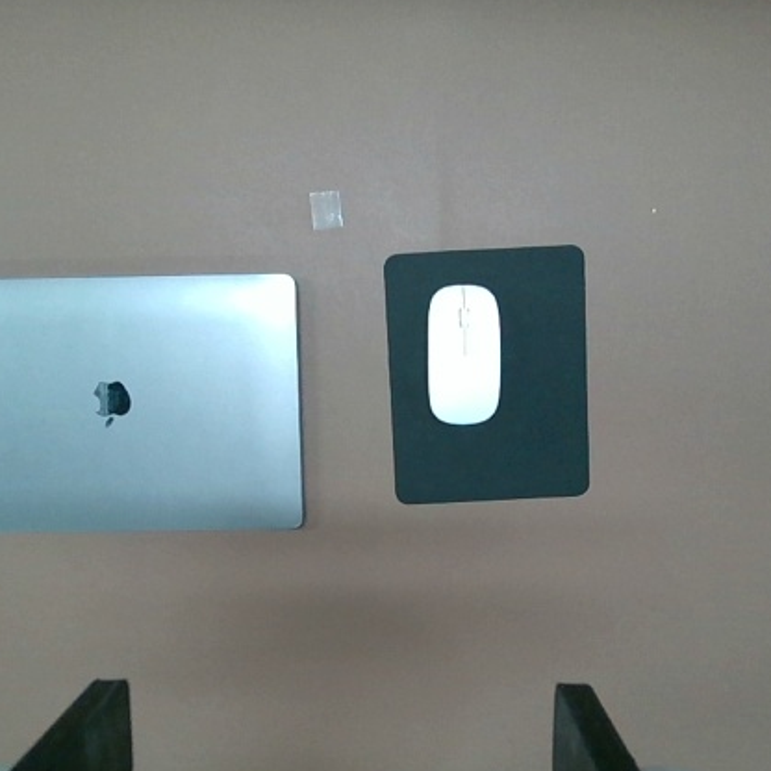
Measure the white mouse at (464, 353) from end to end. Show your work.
Real size ≈ 11.4 cm
Opposite edges: (464, 284), (464, 423)
Size in the image = 423 - 284 = 139 px
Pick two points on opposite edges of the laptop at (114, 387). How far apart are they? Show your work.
Real size ≈ 20.7 cm
Opposite edges: (112, 278), (117, 529)
Size in the image = √((117 - 112)² + (529 - 278)²) = 251 px
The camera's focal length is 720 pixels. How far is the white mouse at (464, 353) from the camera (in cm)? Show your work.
Distance from the camera = focal length × real size / size in the image = 720 × 11.4 / 139 = 59.1 cm
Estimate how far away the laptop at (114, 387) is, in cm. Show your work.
Distance from the camera = focal length × real size / size in the image = 720 × 20.7 / 251 = 59.4 cm
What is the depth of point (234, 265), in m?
0.586
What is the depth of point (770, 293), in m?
0.586
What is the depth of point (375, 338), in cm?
59.2
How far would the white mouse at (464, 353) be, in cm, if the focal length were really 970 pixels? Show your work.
Distance from the camera = focal length × real size / size in the image = 970 × 11.4 / 139 = 79.6 cm
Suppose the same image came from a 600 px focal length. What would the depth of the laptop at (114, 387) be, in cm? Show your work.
Distance from the camera = focal length × real size / size in the image = 600 × 20.7 / 251 = 49.5 cm
